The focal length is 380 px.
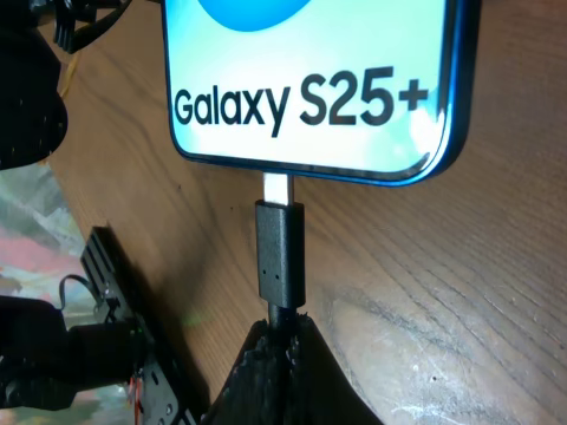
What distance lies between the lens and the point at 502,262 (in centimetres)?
21.5

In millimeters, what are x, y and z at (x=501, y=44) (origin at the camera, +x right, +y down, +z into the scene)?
(129, -99, 228)

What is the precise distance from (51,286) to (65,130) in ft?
3.00

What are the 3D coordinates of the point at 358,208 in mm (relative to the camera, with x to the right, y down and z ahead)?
(54, -3, 278)

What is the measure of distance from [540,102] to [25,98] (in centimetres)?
26.8

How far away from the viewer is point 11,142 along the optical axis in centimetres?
18.5

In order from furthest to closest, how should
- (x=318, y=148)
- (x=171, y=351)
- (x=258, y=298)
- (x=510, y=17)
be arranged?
(x=171, y=351)
(x=258, y=298)
(x=510, y=17)
(x=318, y=148)

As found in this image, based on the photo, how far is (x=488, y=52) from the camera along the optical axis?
232mm

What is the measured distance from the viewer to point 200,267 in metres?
0.39

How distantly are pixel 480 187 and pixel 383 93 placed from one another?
19.6cm

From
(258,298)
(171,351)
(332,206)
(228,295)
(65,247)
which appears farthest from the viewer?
(65,247)

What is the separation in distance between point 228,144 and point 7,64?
15.1cm

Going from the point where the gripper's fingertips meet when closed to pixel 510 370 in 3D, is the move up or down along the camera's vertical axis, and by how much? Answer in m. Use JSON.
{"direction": "down", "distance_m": 0.050}

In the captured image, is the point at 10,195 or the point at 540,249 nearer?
the point at 540,249

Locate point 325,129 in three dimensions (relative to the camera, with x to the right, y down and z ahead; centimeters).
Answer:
(0.7, -1.4, 6.6)

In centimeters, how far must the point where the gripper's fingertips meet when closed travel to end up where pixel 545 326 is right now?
17.3

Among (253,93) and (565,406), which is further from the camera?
(565,406)

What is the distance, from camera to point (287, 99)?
0.07m

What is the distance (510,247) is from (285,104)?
192 mm

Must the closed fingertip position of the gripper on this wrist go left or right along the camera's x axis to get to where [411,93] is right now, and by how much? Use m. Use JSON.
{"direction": "right", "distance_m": 0.021}

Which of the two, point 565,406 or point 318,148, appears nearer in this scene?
point 318,148

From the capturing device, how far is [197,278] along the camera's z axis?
391 millimetres

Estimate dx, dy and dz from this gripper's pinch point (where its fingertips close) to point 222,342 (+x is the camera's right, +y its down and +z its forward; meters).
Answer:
(-0.054, 0.087, 0.261)

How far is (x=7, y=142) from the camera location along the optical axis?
0.604 feet

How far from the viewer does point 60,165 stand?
698 millimetres

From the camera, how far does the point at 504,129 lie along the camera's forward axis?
0.727ft

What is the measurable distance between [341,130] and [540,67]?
21.0 centimetres
